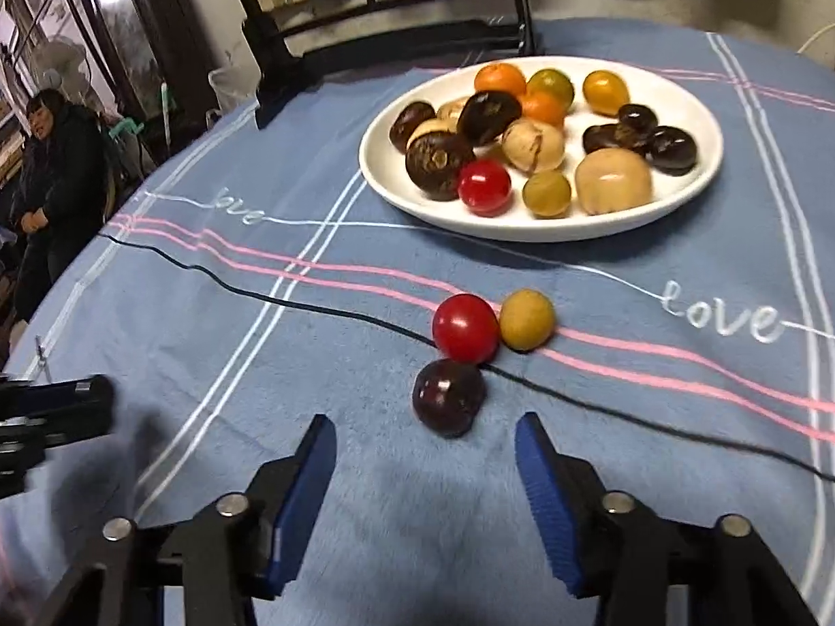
Question: Please work out how wide the small yellow fruit at (528, 319) is. Reply in plain English.
Answer: 2.5 cm wide.

Question: How far is it from the small yellow fruit at (528, 319) over to the white plate at (676, 107)? Reply in plain English.
Answer: Roughly 22.5 cm in a straight line.

Question: Checking: how far is the small yellow fruit at (528, 319) from my camera right now? Reply in plain English.
Answer: Somewhere near 18.0 cm.

